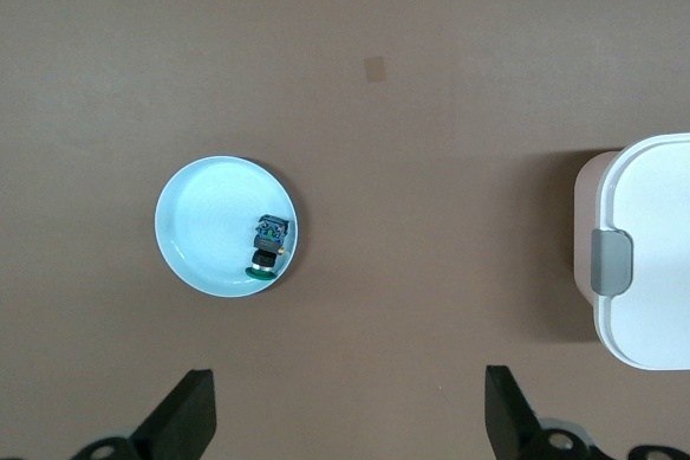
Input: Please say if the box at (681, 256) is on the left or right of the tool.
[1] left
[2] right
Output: [2] right
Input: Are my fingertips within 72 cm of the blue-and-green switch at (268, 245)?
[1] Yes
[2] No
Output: [1] Yes
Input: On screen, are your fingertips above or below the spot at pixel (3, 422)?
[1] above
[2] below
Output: [1] above
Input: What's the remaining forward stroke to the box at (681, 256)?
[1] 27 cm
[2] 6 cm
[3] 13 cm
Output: [1] 27 cm
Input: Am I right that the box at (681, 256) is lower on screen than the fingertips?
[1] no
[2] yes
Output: [1] no
